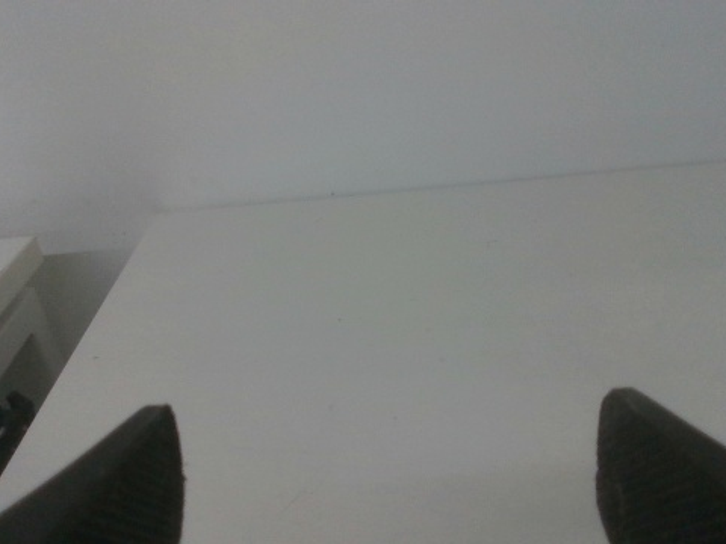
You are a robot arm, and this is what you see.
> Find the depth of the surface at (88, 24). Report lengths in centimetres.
~56.5 cm.
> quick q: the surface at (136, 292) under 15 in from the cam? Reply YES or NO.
NO.
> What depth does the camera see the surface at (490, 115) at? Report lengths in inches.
~23.5 in.
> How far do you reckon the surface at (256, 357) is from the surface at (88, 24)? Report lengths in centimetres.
~32.9 cm.
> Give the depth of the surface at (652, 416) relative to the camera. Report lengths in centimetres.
~10.2 cm.
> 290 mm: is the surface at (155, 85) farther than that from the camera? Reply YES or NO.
YES.
